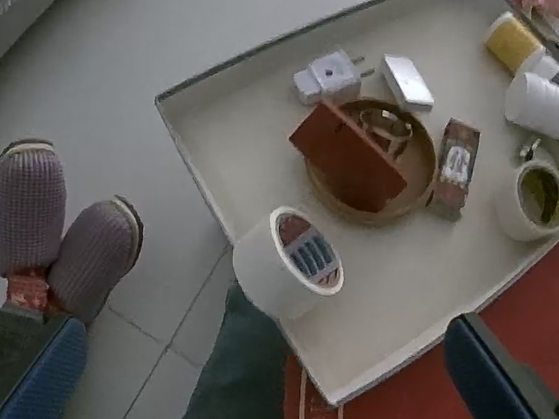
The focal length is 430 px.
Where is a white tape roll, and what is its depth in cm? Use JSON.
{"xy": [284, 266], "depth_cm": 19.3}
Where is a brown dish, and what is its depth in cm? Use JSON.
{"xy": [416, 162], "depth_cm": 25.7}
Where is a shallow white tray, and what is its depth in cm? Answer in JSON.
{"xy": [416, 272], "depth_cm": 24.8}
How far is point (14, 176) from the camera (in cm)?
48.2
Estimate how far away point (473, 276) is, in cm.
24.6
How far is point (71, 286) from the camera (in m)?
0.54
